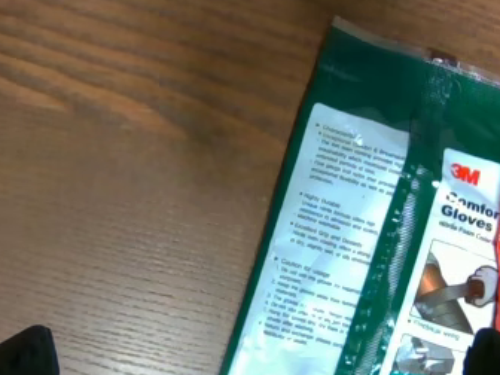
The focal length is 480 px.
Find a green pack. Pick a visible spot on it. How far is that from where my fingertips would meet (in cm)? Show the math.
Where the fingertips would meet: pixel (249, 354), depth ≈ 9.5 cm
Green pack: pixel (421, 145), depth ≈ 24.4 cm
Ahead = object depth - fingertip depth = 24.4 - 9.5 = 14.9 cm
Right of the fingertips ≈ 8.6 cm
Down from the fingertips ≈ -5.3 cm
Distance = sqrt(ahead^2 + right^2 + down^2) = sqrt(14.9^2 + 8.6^2 + (-5.3)^2) = 18.0 cm
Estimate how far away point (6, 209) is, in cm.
24.1
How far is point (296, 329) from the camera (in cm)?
23.5
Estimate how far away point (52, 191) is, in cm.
24.2
